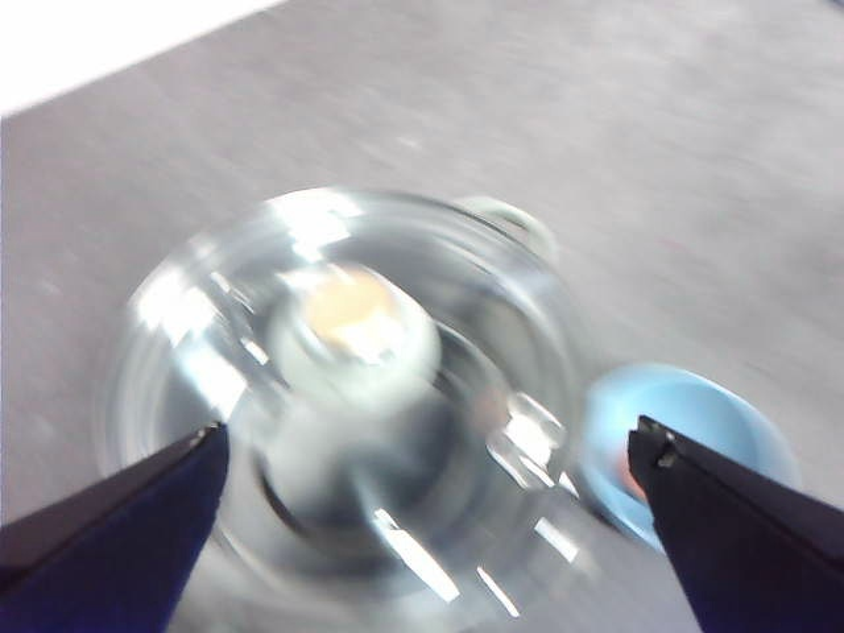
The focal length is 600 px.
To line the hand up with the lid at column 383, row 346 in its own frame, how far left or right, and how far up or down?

left 0.9 in, down 1.3 in

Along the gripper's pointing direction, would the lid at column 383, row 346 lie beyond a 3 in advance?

yes

